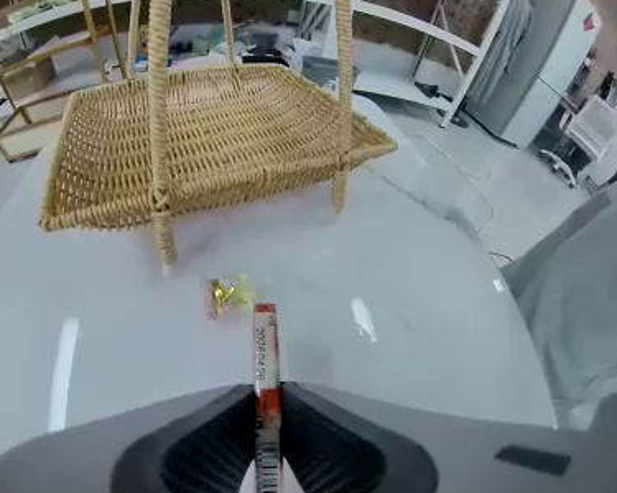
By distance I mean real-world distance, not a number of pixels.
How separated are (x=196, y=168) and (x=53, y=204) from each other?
110 millimetres

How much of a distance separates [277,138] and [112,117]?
0.178m

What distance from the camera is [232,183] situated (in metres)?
0.136

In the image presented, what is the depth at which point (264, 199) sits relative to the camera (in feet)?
0.693

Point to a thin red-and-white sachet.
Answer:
[265,400]

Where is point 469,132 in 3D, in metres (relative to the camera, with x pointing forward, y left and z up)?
(1.834, -1.345, 0.931)

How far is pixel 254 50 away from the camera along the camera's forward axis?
3.821 ft

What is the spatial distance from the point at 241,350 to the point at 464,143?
2045mm

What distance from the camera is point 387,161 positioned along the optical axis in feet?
0.981

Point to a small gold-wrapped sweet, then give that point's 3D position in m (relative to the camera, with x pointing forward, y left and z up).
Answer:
(227, 298), at (0.137, 0.047, -0.031)

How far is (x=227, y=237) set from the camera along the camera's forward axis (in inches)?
7.07

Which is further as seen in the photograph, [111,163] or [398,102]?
[398,102]

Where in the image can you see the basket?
[206, 137]

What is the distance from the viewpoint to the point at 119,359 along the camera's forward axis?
4.34 inches

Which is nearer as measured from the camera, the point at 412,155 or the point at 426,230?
the point at 426,230

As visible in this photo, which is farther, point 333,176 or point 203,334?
point 333,176

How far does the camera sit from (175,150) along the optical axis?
0.192m

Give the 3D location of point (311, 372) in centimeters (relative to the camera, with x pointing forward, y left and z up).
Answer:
(14.0, -0.4, -7.6)

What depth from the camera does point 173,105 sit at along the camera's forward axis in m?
0.237

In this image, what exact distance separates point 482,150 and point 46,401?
2298 millimetres
